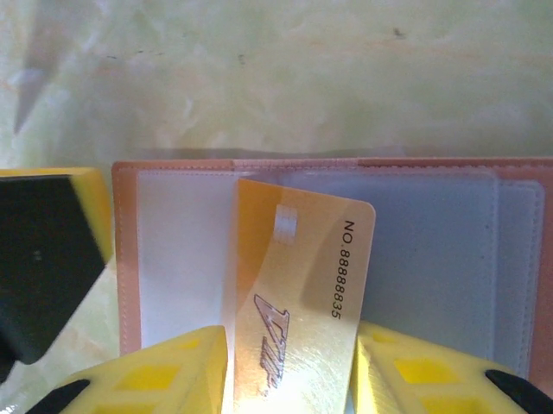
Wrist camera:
Question: Along the viewing direction, how far away is the gold credit card near column 297, row 293? (in mm)
Answer: approx. 89 mm

Question: Along the viewing direction, how far away is the card holder near column 128, row 259? (in mm)
Answer: approx. 149 mm

Question: Along the viewing direction, how far away is the surface at column 191, row 339? (in mm)
Answer: approx. 82 mm

Question: Along the viewing direction, how far away is the surface at column 209, row 60? (in mm)
Answer: approx. 126 mm

